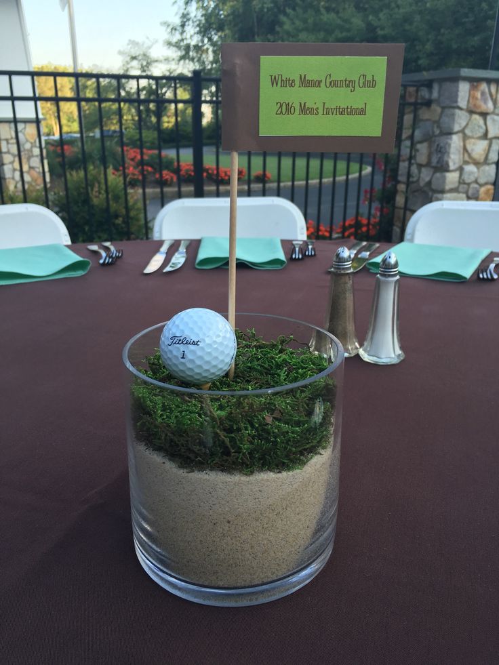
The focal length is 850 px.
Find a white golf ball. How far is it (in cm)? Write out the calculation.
Pixel: (198, 345)
Edge pixels: (159, 347), (236, 344)
Size in pixels = √((236 − 159)² + (347 − 344)²) = 77 px
Actual size ≈ 4.3 cm
Depth = focal length × actual size / size in pixels = 850 × 4.3 / 77 = 47.5 cm
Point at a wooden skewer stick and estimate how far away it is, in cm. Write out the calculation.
Pixel: (232, 245)
Edge pixels: (230, 377), (232, 150)
Size in pixels = √((232 − 230)² + (377 − 150)²) = 227 px
Actual size ≈ 13.7 cm
Depth = focal length × actual size / size in pixels = 850 × 13.7 / 227 = 51.3 cm
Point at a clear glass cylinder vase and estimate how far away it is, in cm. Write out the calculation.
Pixel: (247, 501)
Edge pixels: (212, 605), (263, 316)
Size in pixels = √((263 − 212)² + (605 − 316)²) = 293 px
Actual size ≈ 15.6 cm
Depth = focal length × actual size / size in pixels = 850 × 15.6 / 293 = 45.3 cm
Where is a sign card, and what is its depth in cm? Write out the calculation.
Pixel: (310, 96)
Edge pixels: (222, 97), (398, 96)
Size in pixels = √((398 − 222)² + (97 − 96)²) = 176 px
Actual size ≈ 11.7 cm
Depth = focal length × actual size / size in pixels = 850 × 11.7 / 176 = 56.5 cm
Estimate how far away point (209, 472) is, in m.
0.442
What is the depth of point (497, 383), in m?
0.686
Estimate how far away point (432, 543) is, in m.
0.490
